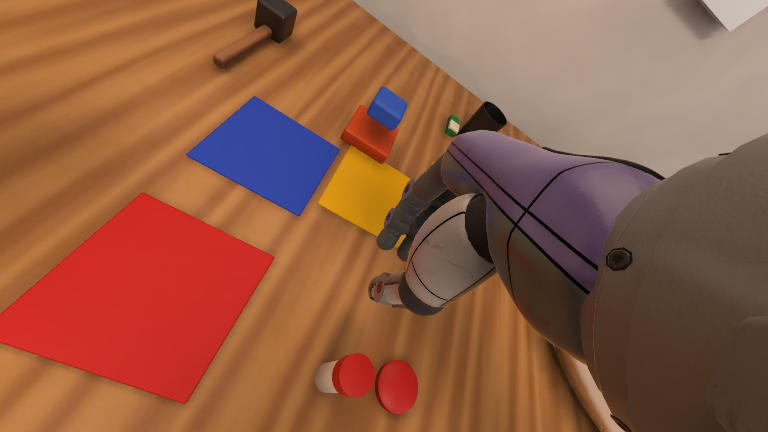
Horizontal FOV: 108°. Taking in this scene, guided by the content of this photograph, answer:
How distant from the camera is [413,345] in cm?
34.0

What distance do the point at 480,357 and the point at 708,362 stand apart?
40.1 cm

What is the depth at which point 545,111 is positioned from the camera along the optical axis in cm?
84.6

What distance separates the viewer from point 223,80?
38.8 cm

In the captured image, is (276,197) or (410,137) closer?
(276,197)

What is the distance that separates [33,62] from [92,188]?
0.158 m

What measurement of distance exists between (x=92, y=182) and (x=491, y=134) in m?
0.347

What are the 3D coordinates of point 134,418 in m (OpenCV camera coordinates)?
(-0.183, 0.149, 0.206)

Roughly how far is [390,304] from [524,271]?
0.312 ft

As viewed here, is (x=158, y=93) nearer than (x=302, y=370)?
No

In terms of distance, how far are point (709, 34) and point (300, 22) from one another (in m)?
0.901

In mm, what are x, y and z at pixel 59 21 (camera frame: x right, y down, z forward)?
(-366, -220, 316)

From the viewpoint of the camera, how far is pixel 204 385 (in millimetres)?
233

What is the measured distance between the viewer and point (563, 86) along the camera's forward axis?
2.573 ft

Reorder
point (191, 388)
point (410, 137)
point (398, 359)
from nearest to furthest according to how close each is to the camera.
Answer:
point (191, 388) → point (398, 359) → point (410, 137)

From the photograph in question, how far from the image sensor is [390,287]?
0.462 ft

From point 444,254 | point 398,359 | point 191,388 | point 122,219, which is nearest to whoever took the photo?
point 444,254

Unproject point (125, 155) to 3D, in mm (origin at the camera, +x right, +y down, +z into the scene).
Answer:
(-263, -62, 285)

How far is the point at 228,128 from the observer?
1.156ft

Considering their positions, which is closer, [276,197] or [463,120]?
[276,197]

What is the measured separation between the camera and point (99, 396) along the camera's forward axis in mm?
203

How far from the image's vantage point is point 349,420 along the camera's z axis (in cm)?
27.1

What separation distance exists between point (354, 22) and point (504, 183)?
2.378 feet
